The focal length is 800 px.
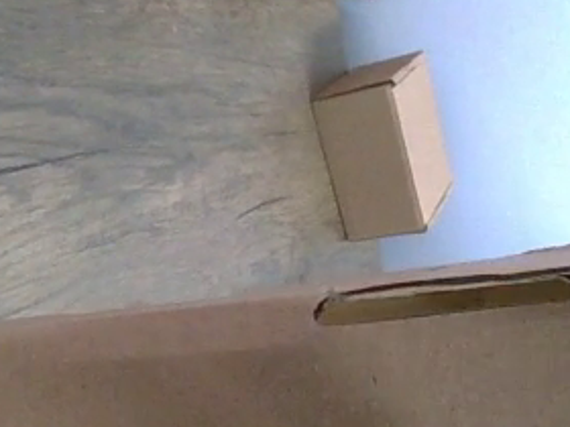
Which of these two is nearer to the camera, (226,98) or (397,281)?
(397,281)

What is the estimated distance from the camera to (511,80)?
68.8cm

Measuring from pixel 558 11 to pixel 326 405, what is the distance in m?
0.621

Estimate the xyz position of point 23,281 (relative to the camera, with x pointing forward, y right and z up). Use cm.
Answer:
(30.4, -10.3, -2.6)

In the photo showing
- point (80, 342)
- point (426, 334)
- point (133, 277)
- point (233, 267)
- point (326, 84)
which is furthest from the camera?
point (326, 84)

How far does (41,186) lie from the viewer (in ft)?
1.056

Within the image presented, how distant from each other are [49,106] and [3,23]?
38 millimetres

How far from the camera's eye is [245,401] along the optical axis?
114 millimetres

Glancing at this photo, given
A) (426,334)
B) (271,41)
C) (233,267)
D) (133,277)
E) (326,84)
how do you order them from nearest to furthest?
(426,334)
(133,277)
(233,267)
(271,41)
(326,84)

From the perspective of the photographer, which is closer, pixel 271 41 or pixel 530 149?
pixel 271 41

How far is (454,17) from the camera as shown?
698 mm

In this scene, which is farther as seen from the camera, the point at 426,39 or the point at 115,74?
the point at 426,39

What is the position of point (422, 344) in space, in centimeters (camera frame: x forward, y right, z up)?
(10.4, 1.8, -1.7)

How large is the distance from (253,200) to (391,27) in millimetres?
293

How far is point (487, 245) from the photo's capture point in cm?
71.7

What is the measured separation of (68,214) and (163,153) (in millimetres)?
87

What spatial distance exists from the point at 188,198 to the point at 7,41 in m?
0.137

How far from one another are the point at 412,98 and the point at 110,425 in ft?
1.669

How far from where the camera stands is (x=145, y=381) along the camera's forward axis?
0.123m

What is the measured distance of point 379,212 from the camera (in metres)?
0.605

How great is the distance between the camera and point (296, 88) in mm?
575

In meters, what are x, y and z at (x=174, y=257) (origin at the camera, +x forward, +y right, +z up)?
(0.404, -0.057, -0.022)

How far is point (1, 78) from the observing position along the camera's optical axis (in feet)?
1.020
